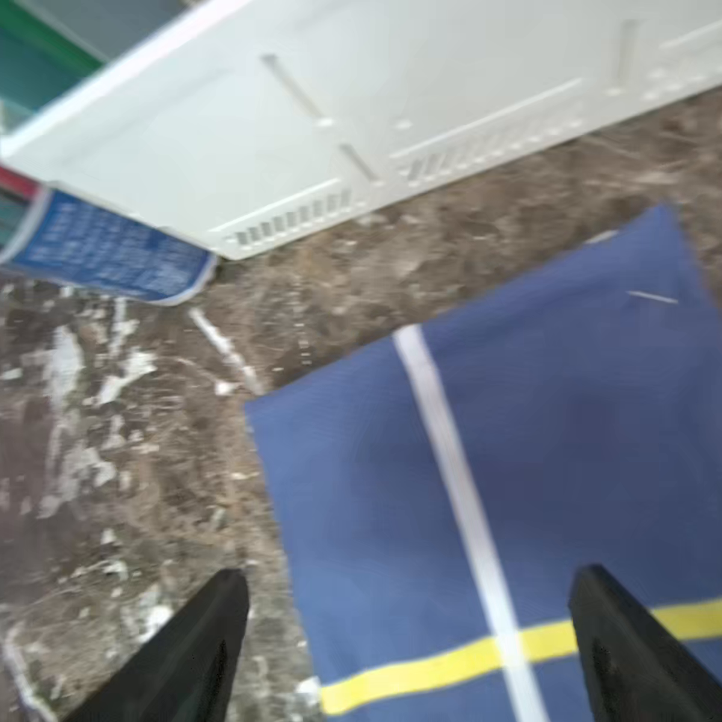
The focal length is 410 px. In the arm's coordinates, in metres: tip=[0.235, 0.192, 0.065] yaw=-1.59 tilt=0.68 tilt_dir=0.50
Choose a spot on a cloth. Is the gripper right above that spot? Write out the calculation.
Cloth: pixel (562, 410)
Spot straight below the gripper: (458, 535)
Error right in the picture ≈ 0.035 m
Error up in the picture ≈ 0.041 m
Picture right, in the arm's axes = (cos(yaw), sin(yaw)) = (cos(-1.59), sin(-1.59)) = (-0.019, -1.000)
Picture up, in the arm's axes = (-sin(yaw), cos(yaw)) = (1.000, -0.019)
Move = error right * picture right + error up * picture up = 0.035 * (-0.019, -1.000) + 0.041 * (1.000, -0.019) = (0.040, -0.036) m
Goal = tip + move = (0.235, 0.192) + (0.040, -0.036) = (0.275, 0.156) m
Length of the move = sqrt(0.040^2 + (-0.036)^2) = 0.054 m
Lined up (within 0.02 m)? 0.054 >= 0.02, so no
